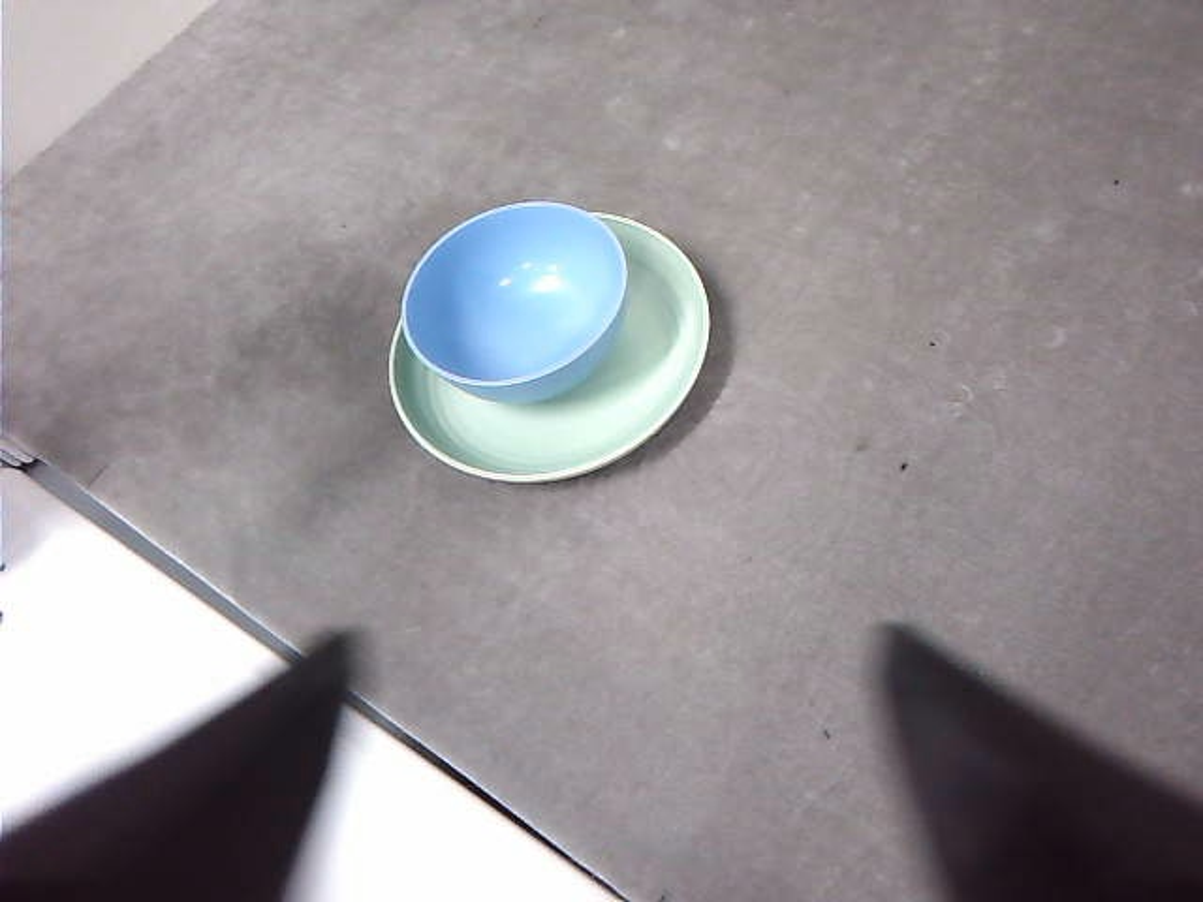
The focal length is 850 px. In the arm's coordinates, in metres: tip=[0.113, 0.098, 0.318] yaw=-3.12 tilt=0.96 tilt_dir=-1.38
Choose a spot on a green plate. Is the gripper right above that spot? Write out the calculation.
Green plate: at (574, 433)
Going straight down, the gripper lands at: (773, 882)
Gap right in the image: about -0.092 m
Gap up in the image: about 0.234 m
Image right, in the arm's axes = (cos(yaw), sin(yaw)) = (cos(-3.12), sin(-3.12)) = (-1.000, -0.022)
Image up, in the arm's axes = (-sin(yaw), cos(yaw)) = (0.022, -1.000)
Move = gap right * image right + gap up * image up = -0.092 * (-1.000, -0.022) + 0.234 * (0.022, -1.000) = (0.097, -0.232) m
Goal = tip + move = (0.113, 0.098) + (0.097, -0.232) = (0.210, -0.134) m
Distance to move = sqrt(0.097^2 + (-0.232)^2) = 0.251 m
Lined up (within 0.02 m)? 0.251 >= 0.02, so no
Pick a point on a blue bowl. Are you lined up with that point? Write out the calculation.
Blue bowl: at (512, 305)
Going straight down, the gripper lands at: (773, 882)
Gap right in the image: about -0.131 m
Gap up in the image: about 0.325 m
Image right, in the arm's axes = (cos(yaw), sin(yaw)) = (cos(-3.12), sin(-3.12)) = (-1.000, -0.022)
Image up, in the arm's axes = (-sin(yaw), cos(yaw)) = (0.022, -1.000)
Move = gap right * image right + gap up * image up = -0.131 * (-1.000, -0.022) + 0.325 * (0.022, -1.000) = (0.138, -0.322) m
Goal = tip + move = (0.113, 0.098) + (0.138, -0.322) = (0.251, -0.224) m
Distance to move = sqrt(0.138^2 + (-0.322)^2) = 0.350 m
Lined up (within 0.02 m)? 0.350 >= 0.02, so no
